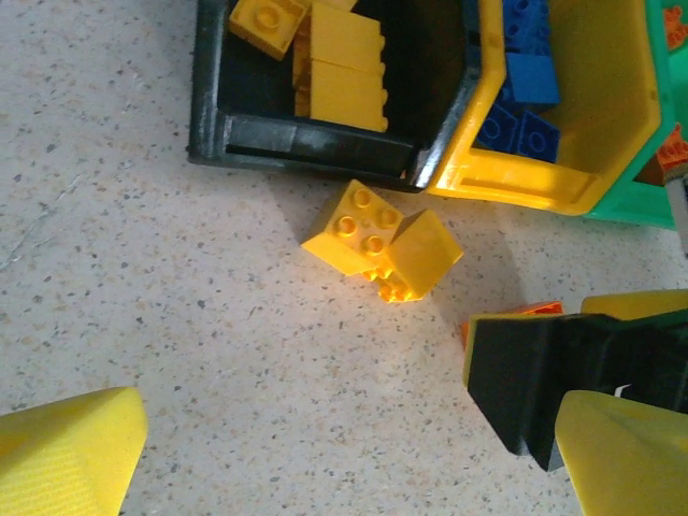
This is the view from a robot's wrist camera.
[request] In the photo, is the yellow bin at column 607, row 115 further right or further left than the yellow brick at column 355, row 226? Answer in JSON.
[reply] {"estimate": "right"}
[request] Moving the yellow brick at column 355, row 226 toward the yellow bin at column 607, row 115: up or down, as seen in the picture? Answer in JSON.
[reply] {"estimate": "up"}
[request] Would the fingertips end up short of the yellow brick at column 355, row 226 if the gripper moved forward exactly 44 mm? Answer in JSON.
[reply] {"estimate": true}
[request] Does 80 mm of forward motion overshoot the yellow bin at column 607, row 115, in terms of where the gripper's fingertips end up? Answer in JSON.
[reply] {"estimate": false}
